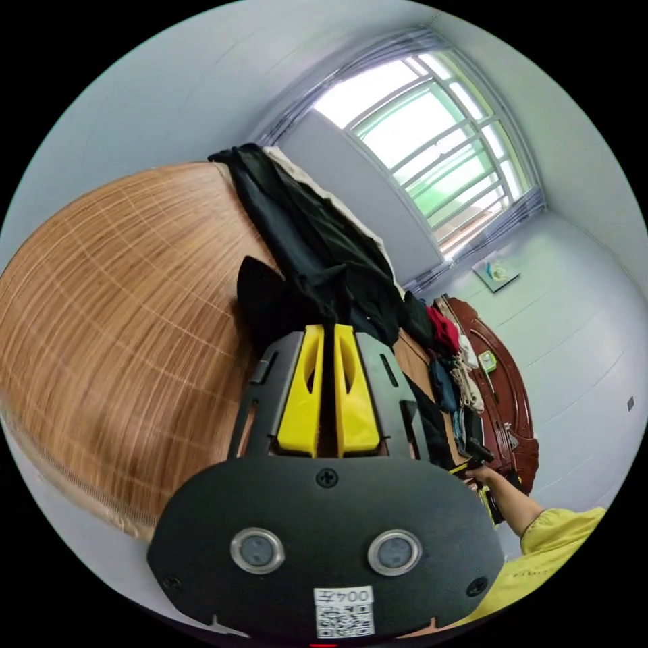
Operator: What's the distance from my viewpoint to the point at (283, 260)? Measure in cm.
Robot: 62.3 centimeters.
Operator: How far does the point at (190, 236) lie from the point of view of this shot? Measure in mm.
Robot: 407 millimeters.
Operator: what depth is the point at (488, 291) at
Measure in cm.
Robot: 261.2 centimeters.
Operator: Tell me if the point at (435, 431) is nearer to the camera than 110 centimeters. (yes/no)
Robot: Yes.
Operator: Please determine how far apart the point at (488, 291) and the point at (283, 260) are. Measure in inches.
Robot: 143.8 inches.
